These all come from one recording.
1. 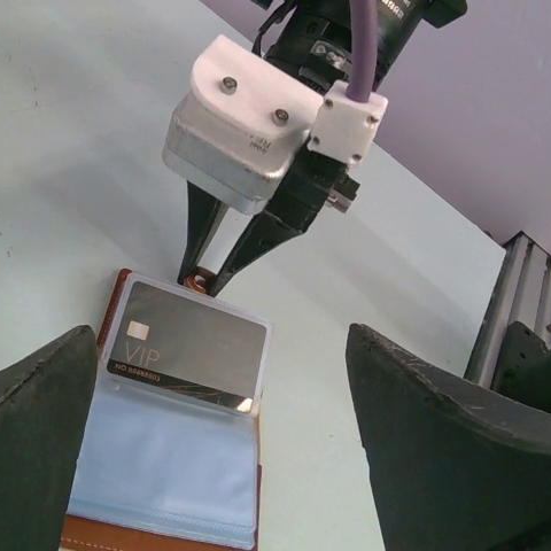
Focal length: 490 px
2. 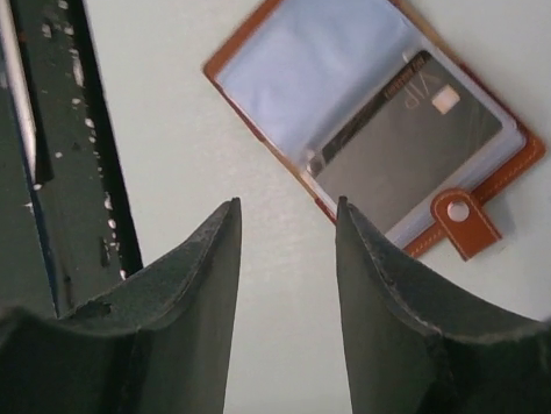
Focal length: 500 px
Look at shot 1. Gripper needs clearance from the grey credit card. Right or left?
right
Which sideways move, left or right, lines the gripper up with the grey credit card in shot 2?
right
